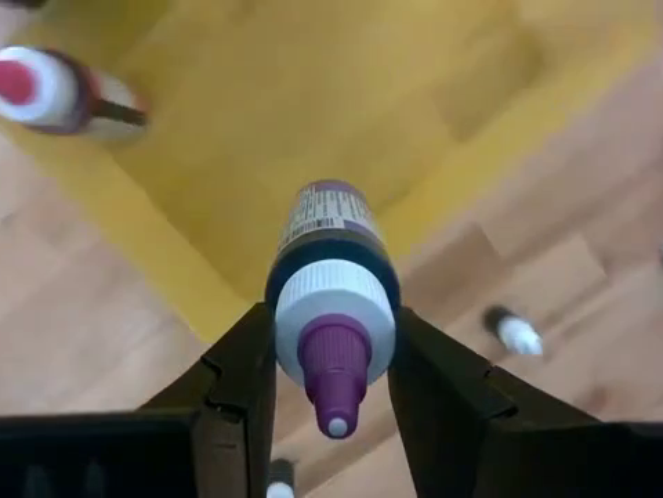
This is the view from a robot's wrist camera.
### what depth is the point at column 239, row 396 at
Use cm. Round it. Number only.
6

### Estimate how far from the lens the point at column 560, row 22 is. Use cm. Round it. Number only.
26

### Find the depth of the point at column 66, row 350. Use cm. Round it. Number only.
28

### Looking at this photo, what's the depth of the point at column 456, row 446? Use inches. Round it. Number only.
3

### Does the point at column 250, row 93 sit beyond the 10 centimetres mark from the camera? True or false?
true

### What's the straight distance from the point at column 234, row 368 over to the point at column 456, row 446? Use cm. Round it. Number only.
4

